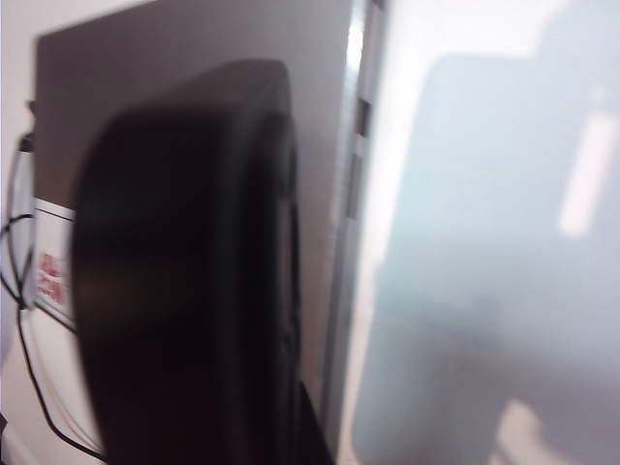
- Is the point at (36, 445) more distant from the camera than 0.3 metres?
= Yep.
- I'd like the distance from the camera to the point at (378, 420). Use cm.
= 18.6
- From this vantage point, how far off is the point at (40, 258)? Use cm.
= 38.4
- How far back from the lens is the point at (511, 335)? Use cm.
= 14.8
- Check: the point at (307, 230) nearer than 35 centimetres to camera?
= Yep.
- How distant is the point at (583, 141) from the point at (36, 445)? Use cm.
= 57.3
